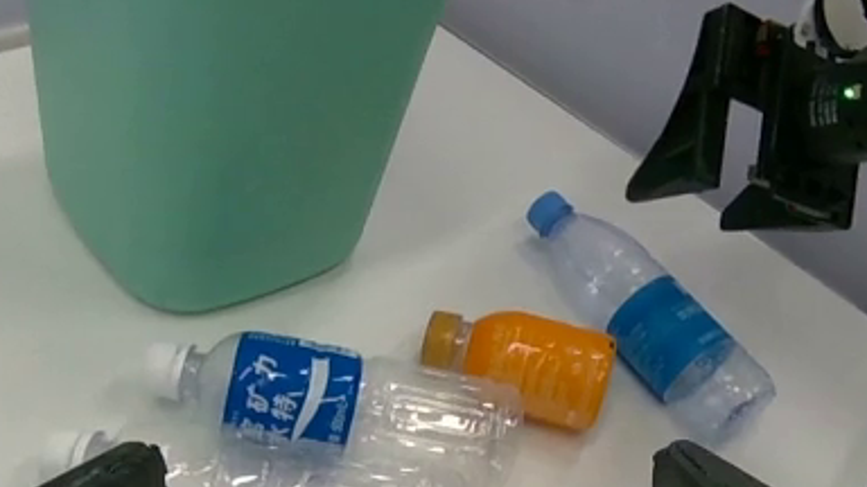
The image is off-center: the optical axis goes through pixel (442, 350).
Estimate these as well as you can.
Identify the blue label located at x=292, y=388 and give its position relative to the camera as x, y, z in cm, using the axes x right, y down, z forward.
Answer: (-7.9, 2.0, 46.4)
In the camera's frame, with x right, y down, z forward, what is the (x, y, z) position of the blue-labelled bottle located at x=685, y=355 in cm?
Answer: (16.1, 0.3, 58.4)
